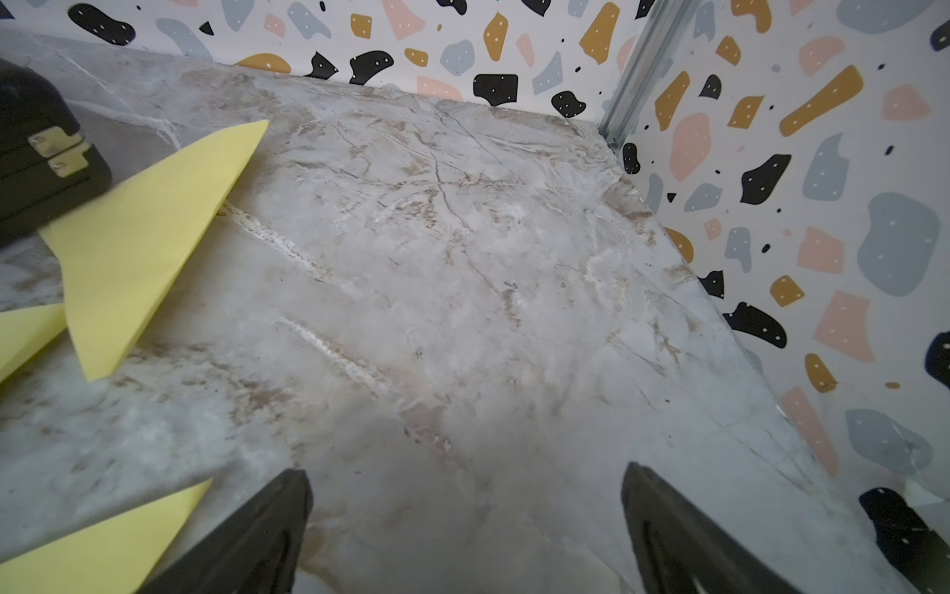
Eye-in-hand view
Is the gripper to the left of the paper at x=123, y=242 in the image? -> no
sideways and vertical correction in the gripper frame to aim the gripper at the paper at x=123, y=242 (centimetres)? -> 18.0 to the left; 3.4 up
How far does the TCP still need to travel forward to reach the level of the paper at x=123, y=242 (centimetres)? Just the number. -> 10.1
